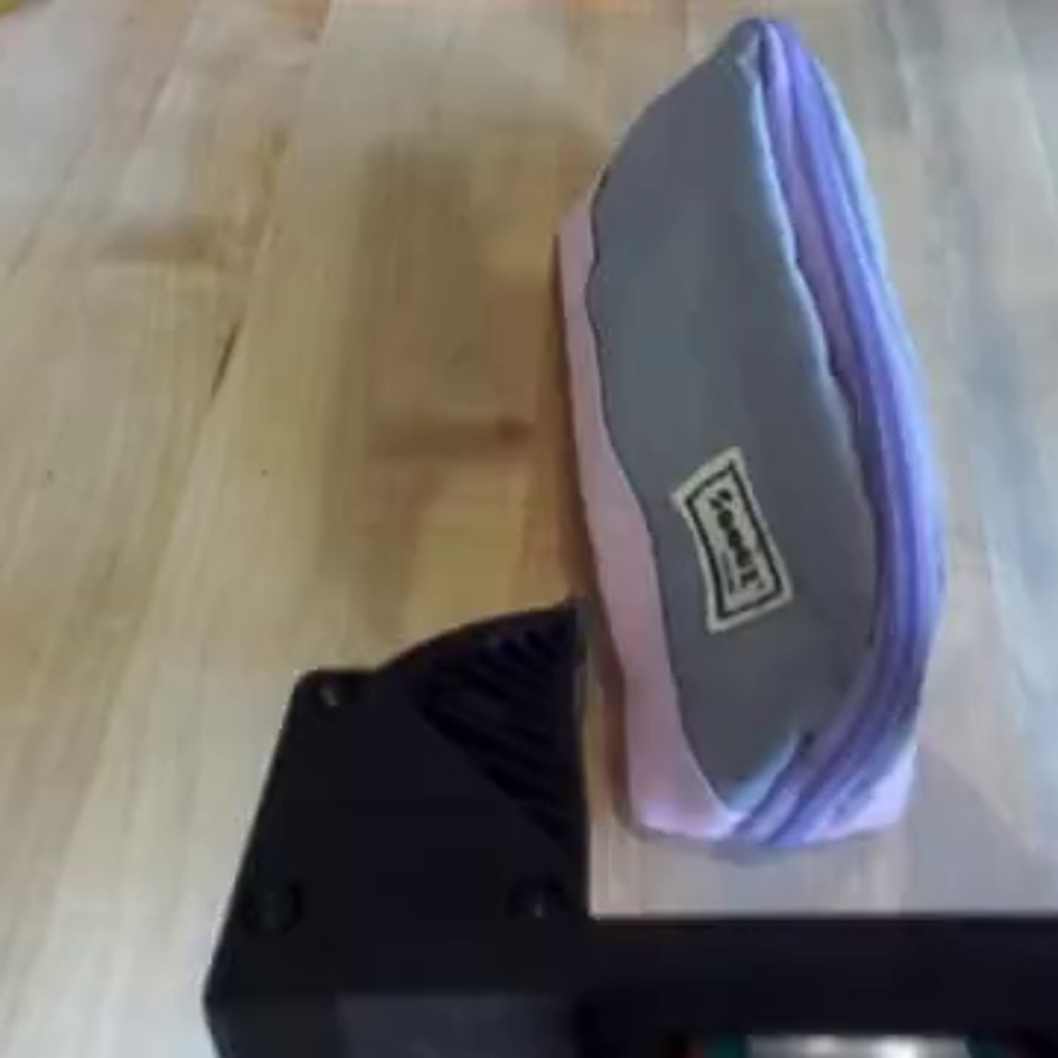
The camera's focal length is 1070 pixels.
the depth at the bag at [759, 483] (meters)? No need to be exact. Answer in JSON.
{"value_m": 0.22}
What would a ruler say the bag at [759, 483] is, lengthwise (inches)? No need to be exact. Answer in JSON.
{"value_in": 7}
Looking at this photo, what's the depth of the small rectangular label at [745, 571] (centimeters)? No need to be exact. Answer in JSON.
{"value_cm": 22}
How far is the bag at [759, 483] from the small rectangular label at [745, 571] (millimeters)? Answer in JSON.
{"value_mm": 18}
